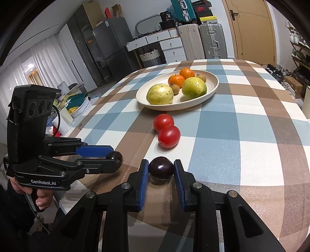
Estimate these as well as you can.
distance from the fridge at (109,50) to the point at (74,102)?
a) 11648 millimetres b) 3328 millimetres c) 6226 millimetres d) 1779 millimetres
d

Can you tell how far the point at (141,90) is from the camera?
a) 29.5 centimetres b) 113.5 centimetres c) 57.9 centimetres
a

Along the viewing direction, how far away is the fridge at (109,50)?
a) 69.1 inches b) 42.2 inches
a

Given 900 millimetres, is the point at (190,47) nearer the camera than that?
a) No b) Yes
a

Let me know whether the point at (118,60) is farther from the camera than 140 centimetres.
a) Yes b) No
a

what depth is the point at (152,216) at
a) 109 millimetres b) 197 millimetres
a

